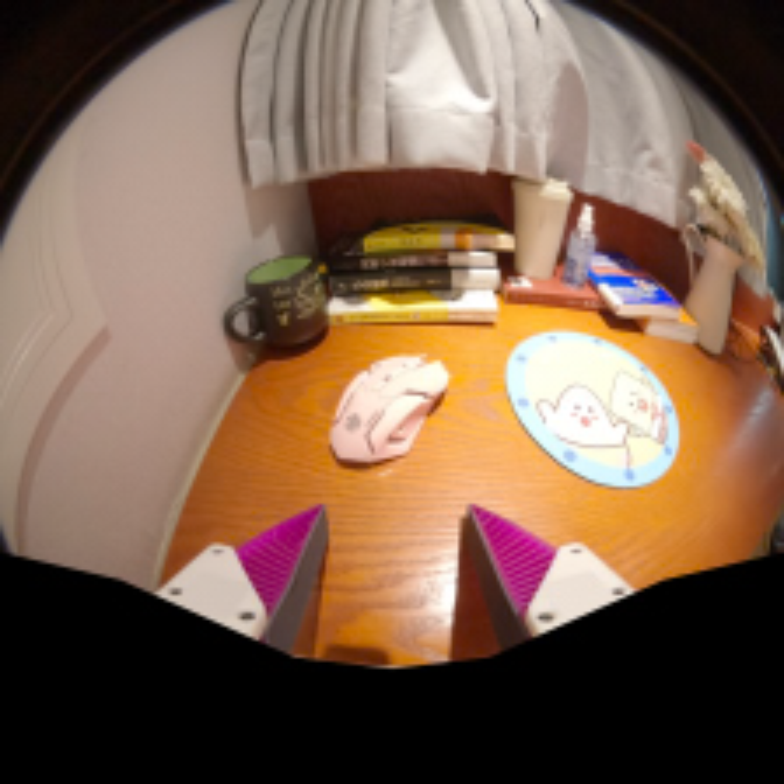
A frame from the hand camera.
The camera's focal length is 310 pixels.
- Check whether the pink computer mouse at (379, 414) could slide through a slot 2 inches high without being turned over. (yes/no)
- Yes
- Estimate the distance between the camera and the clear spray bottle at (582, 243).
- ~13.2 inches
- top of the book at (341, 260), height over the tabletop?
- ~2.7 inches
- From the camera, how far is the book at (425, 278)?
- ~14.5 inches
